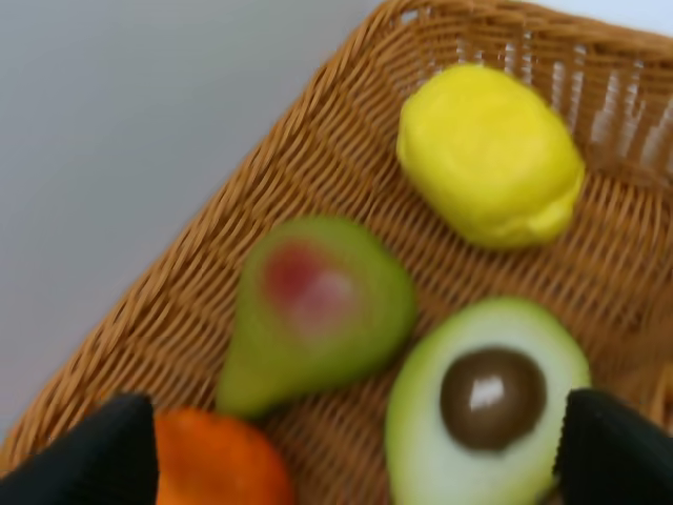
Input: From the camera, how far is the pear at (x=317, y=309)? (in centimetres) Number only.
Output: 20.9
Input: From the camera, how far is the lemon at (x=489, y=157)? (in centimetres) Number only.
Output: 22.3
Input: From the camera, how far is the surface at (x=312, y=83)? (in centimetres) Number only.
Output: 27.0
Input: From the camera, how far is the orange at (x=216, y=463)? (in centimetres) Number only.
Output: 21.1
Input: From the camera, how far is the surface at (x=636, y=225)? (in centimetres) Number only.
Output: 25.3
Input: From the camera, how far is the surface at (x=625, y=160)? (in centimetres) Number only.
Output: 25.7
